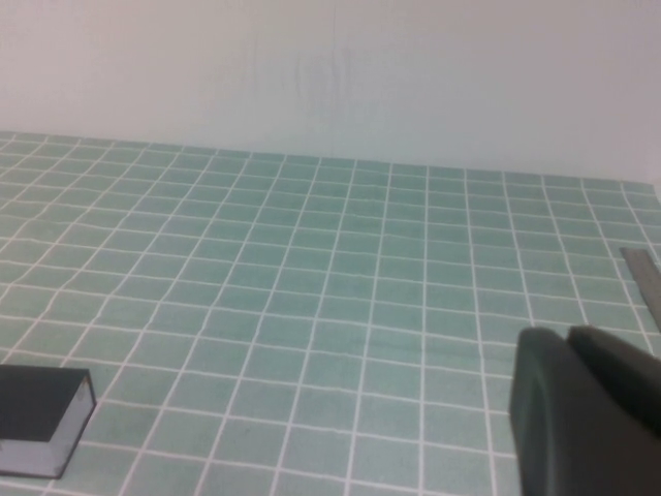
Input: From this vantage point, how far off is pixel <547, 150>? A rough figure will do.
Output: Around 820 mm.
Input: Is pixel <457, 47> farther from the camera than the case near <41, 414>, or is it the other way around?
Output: Pixel <457, 47>.
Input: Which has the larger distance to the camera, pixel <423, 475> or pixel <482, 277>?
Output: Pixel <482, 277>.
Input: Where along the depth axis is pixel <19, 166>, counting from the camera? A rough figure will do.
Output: Around 818 mm.
